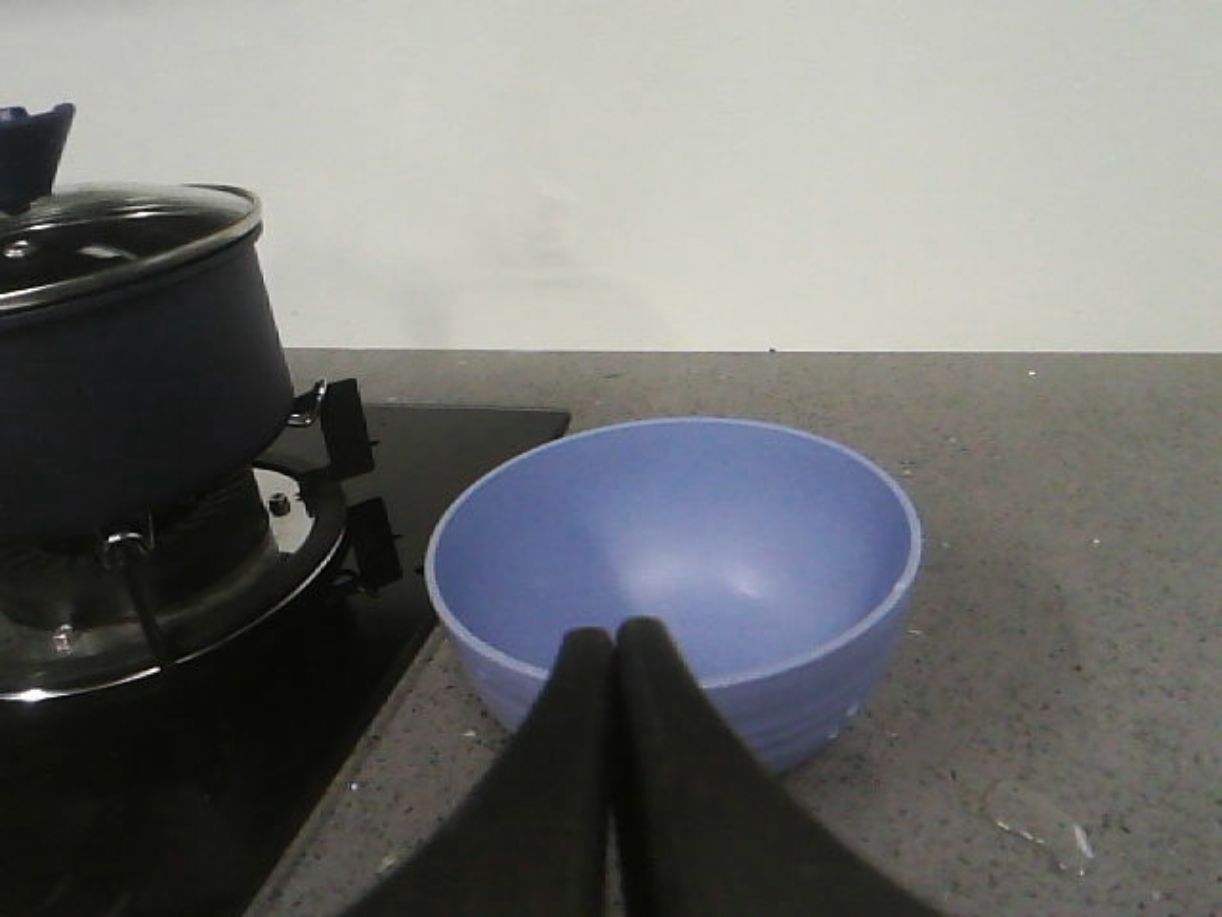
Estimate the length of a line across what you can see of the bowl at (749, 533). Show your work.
Real size ≈ 14.0 cm
Opposite edges: (430, 542), (903, 618)
Apparent size = √((903 - 430)² + (618 - 542)²) = 479 px
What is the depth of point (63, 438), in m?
0.311
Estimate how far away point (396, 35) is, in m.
0.551
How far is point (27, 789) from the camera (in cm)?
30.8
